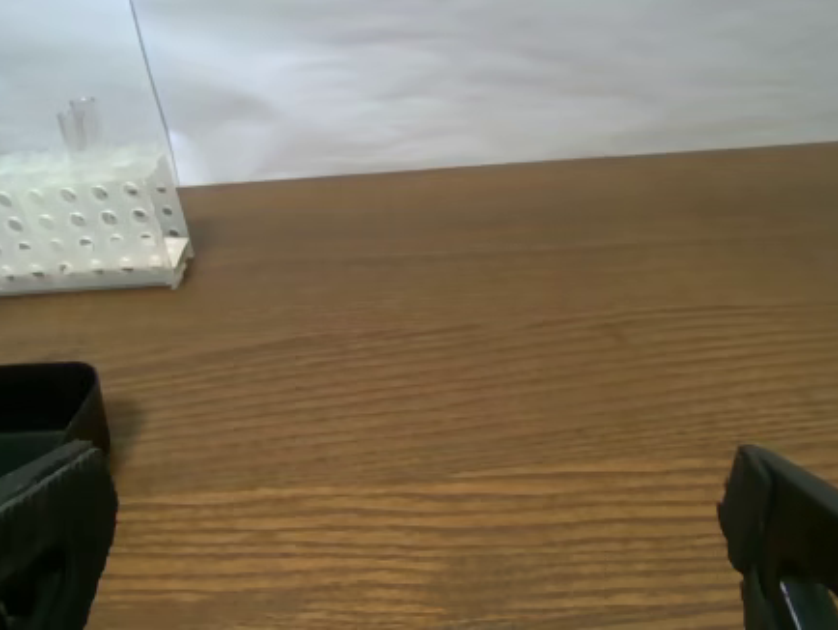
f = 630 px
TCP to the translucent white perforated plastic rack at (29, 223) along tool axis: 334mm.
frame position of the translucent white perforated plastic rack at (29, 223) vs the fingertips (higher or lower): Higher.
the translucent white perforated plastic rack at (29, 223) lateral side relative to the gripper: Left.
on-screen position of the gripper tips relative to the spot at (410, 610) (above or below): Above.
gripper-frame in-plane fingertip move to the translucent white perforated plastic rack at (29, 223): Left: 279mm, then down: 96mm.
